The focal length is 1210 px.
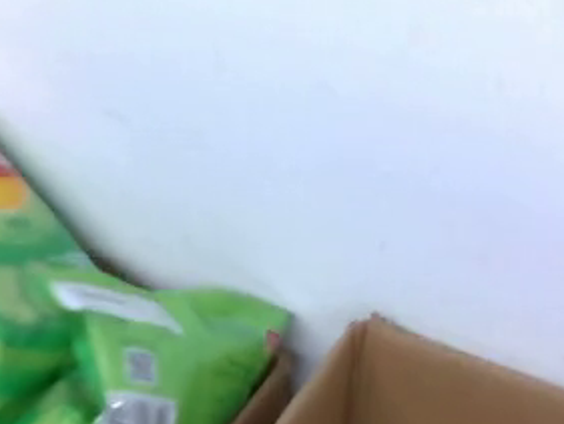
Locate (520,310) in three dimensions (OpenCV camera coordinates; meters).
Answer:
(0.097, 0.040, 0.505)

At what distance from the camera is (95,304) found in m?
0.50

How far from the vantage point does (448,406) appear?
1.725ft

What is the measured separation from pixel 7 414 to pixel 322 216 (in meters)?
0.16

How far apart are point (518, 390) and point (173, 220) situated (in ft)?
0.57

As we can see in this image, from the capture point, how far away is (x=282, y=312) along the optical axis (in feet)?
1.84

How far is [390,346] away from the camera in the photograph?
52.3 cm

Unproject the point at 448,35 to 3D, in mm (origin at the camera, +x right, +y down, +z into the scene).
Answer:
(57, -61, 441)

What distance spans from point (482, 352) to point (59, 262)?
7.42 inches

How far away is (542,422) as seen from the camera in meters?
0.51

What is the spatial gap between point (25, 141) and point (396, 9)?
215mm

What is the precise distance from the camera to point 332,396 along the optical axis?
521 millimetres

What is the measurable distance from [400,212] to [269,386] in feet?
0.33

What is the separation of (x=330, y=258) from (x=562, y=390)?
0.365ft

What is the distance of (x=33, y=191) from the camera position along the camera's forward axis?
559 mm

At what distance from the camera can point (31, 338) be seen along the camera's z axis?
1.633ft

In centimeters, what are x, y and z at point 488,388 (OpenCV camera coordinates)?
(8.5, 7.3, 50.9)

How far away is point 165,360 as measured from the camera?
1.607ft
